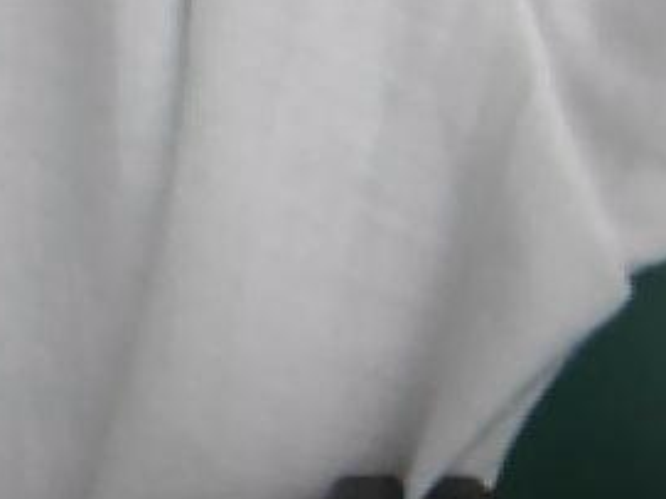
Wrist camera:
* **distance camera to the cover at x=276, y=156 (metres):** 0.119
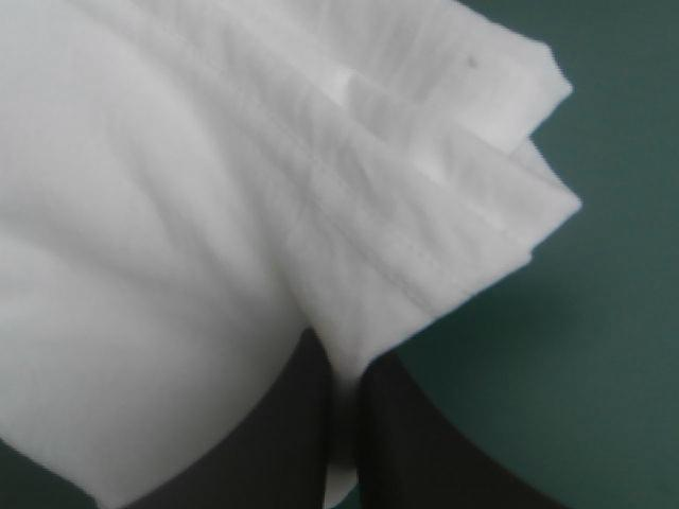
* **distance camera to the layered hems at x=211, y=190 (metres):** 0.147
